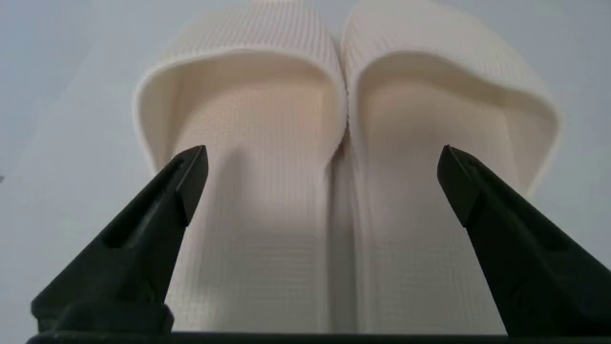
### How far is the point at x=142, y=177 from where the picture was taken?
7.1 in

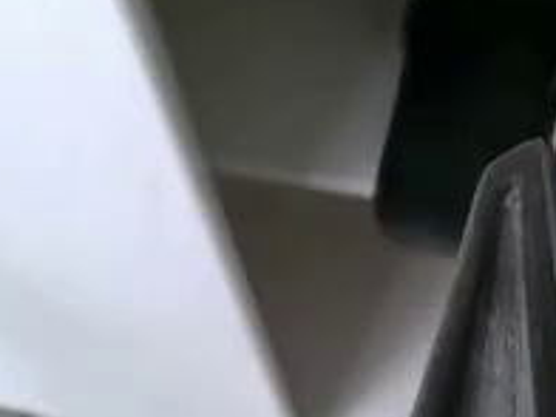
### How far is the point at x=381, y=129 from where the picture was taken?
17.2 in

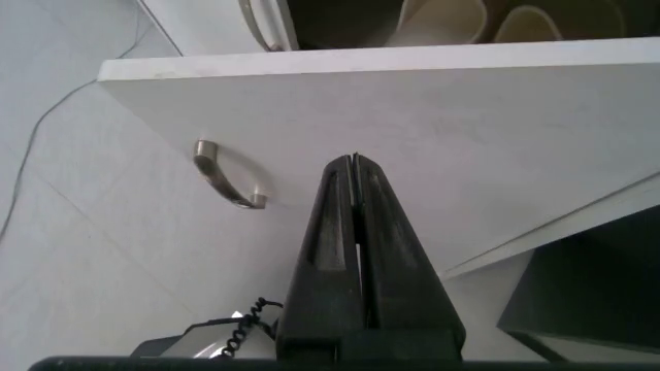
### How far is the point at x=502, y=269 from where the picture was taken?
33.7 in

